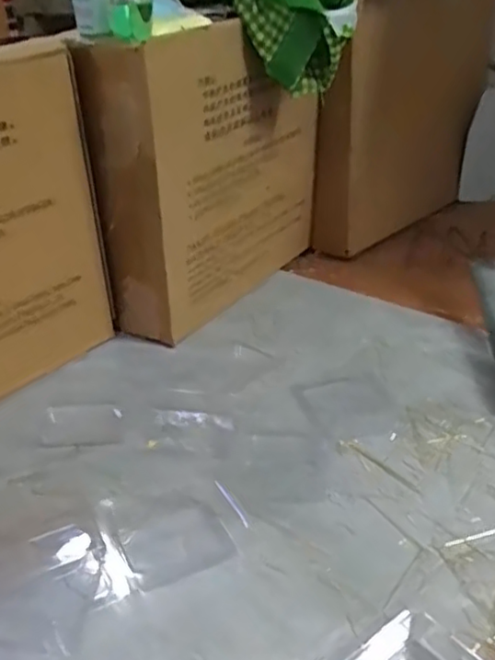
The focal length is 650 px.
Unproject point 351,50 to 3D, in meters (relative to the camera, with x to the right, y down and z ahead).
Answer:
(0.105, -0.289, 0.692)

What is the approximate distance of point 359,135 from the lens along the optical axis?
743mm

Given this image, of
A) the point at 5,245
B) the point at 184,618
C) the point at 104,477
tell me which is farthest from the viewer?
the point at 5,245

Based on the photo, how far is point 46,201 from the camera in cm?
55.2

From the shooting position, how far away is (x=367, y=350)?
2.068 ft

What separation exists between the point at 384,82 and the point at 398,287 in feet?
0.742

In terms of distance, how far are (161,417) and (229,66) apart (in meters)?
0.313

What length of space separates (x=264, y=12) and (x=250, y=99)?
0.079 metres

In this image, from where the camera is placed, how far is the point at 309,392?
1.886 ft

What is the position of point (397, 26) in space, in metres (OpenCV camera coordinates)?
(0.156, -0.318, 0.707)

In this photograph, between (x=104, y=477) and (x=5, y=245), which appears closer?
(x=104, y=477)

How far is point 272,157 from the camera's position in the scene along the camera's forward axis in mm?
688

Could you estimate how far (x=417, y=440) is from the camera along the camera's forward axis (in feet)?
1.691

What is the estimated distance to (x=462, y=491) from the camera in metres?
0.464

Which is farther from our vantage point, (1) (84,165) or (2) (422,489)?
(1) (84,165)

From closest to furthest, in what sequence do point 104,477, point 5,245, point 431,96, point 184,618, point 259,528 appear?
point 184,618 < point 259,528 < point 104,477 < point 5,245 < point 431,96

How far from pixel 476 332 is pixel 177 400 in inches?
11.69

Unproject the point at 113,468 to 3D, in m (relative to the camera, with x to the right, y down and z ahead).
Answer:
(-0.104, 0.107, 0.493)

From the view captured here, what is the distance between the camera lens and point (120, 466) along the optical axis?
0.495m

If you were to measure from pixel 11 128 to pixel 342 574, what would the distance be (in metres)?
0.409

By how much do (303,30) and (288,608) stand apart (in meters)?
0.475

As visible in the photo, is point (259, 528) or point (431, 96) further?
point (431, 96)

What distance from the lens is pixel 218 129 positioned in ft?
1.966
